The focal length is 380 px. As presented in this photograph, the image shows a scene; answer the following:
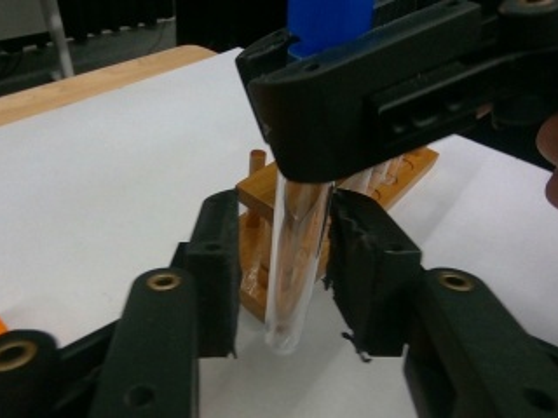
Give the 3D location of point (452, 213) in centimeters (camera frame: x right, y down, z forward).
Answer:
(14.2, 0.4, 32.3)

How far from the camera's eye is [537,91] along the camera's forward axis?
0.219 feet

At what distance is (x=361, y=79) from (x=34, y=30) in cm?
184.2

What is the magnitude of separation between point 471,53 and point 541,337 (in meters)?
0.240

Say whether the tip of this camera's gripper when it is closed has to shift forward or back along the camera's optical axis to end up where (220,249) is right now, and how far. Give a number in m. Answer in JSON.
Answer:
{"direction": "back", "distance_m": 0.039}

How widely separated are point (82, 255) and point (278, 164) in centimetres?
20.9

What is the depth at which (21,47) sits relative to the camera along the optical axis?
1.763 metres

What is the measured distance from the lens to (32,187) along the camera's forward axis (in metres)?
0.278

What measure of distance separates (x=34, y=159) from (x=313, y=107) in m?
0.317

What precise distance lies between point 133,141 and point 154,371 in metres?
0.322

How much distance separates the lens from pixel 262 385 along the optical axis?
0.638 feet

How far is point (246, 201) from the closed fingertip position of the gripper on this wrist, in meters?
0.066

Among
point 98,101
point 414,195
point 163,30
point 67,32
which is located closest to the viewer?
point 414,195

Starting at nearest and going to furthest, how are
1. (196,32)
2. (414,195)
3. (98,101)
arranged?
1. (414,195)
2. (98,101)
3. (196,32)

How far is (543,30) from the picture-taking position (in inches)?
2.48

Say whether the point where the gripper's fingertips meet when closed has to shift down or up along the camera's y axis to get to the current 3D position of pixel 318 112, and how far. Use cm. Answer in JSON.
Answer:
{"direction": "up", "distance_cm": 2.5}

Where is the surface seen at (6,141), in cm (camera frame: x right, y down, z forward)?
(-23.9, -5.9, 31.4)

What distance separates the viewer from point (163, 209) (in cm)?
27.8

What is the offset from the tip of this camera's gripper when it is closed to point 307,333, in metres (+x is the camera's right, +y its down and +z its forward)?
(0.015, 0.065, 0.107)

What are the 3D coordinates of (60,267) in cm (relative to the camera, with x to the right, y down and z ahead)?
(-13.8, 3.7, 22.9)

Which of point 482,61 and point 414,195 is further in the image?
point 414,195

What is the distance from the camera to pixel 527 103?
0.069m

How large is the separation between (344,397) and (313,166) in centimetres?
16.4

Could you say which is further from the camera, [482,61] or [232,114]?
[232,114]

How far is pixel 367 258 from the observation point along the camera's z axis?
0.247 feet

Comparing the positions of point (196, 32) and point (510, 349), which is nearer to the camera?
point (510, 349)

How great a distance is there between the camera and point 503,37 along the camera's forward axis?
66 millimetres
